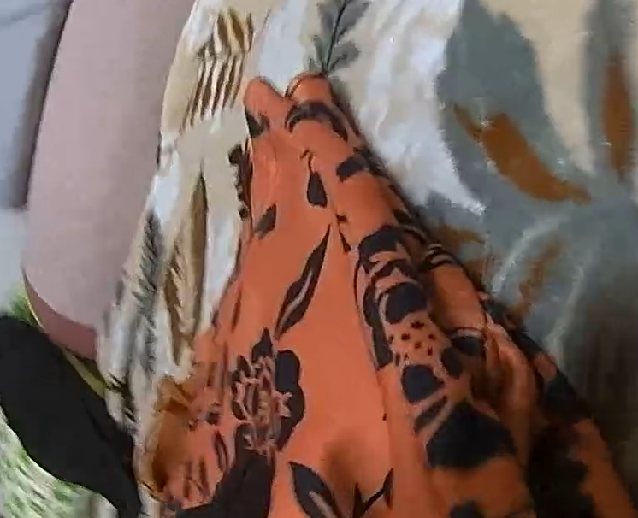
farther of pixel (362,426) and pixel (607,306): pixel (362,426)
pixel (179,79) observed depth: 498 mm
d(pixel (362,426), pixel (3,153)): 715 mm
